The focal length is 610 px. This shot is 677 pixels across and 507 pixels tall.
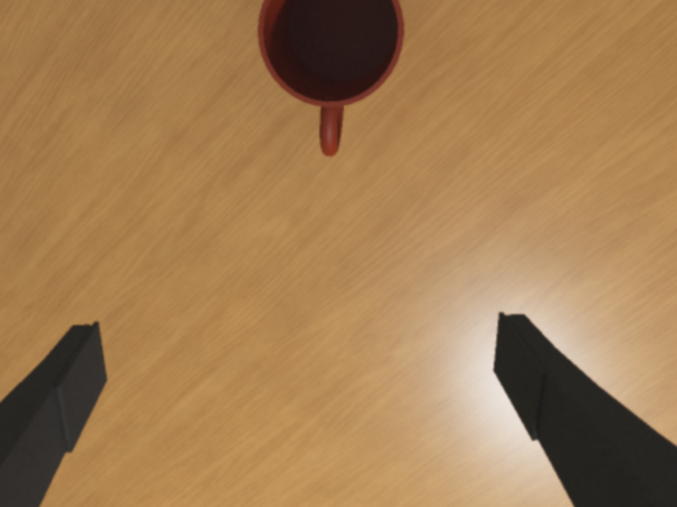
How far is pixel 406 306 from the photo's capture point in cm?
47.3

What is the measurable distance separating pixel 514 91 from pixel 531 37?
34mm

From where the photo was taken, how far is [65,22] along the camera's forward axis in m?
0.408

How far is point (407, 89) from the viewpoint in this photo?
16.10 inches

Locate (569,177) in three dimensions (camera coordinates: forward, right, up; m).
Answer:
(0.424, 0.157, 0.052)

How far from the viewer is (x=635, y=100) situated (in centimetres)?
40.1

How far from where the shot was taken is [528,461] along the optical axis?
519 millimetres

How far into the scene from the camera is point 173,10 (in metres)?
0.400

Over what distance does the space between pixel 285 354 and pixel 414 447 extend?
0.135 m

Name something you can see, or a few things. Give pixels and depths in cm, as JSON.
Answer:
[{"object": "mug", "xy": [330, 36], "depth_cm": 39.5}]

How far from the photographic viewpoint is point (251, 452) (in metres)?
0.542

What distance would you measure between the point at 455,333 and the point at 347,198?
5.36 inches

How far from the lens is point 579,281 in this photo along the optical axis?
453mm

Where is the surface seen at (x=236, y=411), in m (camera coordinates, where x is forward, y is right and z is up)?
(0.526, -0.088, -0.135)

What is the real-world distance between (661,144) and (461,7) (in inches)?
6.28
